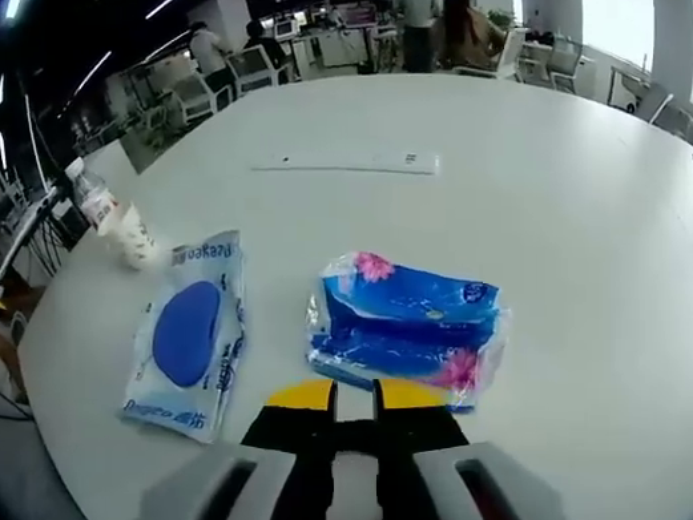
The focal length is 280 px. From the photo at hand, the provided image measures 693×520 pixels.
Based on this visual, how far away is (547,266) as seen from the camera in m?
0.212

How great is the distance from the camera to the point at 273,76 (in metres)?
2.349

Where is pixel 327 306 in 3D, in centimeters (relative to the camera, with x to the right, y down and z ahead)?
(-1.3, 3.3, 20.1)

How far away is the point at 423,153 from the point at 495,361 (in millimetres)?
299

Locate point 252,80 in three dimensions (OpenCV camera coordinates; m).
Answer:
(-0.992, -1.878, 2.405)

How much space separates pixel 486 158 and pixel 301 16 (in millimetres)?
3772

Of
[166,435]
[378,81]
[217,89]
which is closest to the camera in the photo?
[166,435]

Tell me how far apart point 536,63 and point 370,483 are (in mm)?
3276

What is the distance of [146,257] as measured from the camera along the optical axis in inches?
12.12

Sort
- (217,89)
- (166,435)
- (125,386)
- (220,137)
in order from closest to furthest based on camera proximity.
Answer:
(166,435) → (125,386) → (220,137) → (217,89)

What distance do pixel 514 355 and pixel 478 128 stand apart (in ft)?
1.275

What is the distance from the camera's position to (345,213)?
30.6 cm

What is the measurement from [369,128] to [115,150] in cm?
198.9

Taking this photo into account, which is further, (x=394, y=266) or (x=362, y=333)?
(x=394, y=266)

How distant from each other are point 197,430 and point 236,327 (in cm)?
9.5

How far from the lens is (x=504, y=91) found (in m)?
0.549

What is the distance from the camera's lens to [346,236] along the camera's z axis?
282mm

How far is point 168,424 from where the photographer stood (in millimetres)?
152

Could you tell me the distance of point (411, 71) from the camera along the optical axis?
2.166 meters

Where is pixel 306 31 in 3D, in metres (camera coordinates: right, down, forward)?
(-0.512, -2.925, 2.709)

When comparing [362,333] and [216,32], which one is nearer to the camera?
[362,333]

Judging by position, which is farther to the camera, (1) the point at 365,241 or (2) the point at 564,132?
(2) the point at 564,132

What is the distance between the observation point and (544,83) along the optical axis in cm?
171.1
